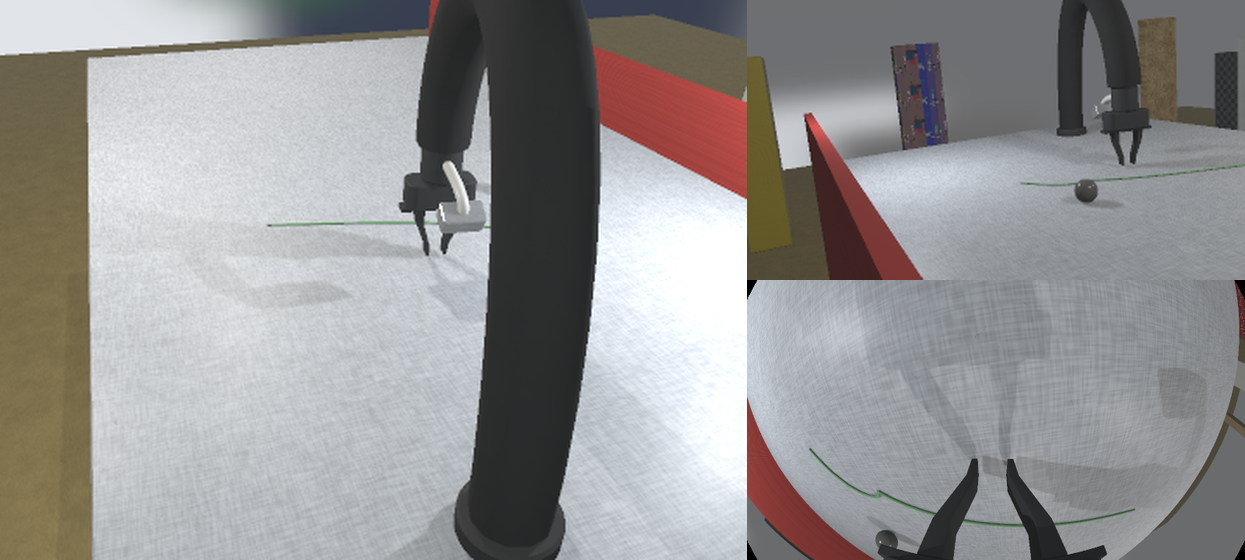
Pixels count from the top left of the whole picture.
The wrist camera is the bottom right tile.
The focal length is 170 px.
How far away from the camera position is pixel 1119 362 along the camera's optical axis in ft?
0.296

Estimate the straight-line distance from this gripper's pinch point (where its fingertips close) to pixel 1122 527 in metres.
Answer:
0.323

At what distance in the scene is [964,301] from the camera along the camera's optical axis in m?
0.076

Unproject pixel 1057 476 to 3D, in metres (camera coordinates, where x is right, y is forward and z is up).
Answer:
(0.053, 0.137, -0.049)

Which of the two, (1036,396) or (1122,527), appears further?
(1122,527)

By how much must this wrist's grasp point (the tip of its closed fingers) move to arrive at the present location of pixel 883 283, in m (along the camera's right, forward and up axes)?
(-0.066, -0.058, 0.118)

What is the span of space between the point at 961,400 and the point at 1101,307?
0.105m

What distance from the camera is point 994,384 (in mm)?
99

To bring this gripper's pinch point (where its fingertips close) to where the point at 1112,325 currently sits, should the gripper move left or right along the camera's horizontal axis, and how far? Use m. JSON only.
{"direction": "right", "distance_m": 0.076}

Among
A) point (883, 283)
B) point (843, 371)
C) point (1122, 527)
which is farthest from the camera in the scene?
point (1122, 527)

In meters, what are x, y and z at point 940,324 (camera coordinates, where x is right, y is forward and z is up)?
(-0.031, 0.081, 0.053)

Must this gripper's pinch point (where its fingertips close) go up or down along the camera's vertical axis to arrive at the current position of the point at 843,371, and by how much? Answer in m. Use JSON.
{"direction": "up", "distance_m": 0.071}

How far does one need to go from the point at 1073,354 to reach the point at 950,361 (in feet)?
0.236

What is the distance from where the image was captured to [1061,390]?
0.101m

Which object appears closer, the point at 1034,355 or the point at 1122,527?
the point at 1034,355

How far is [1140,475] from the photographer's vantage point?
147 mm

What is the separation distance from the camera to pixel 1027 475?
134mm

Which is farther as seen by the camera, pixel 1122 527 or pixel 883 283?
pixel 1122 527

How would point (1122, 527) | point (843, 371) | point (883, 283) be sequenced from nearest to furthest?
1. point (883, 283)
2. point (843, 371)
3. point (1122, 527)

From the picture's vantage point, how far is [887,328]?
80 millimetres

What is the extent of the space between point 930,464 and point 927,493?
1.66 inches

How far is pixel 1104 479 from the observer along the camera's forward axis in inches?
5.64

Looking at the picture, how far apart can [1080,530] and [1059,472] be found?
0.159 m

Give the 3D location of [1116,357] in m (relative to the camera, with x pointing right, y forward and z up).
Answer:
(0.079, 0.089, 0.041)

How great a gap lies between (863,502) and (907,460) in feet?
0.473

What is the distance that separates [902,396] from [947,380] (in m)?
0.034

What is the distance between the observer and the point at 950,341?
8.6 centimetres
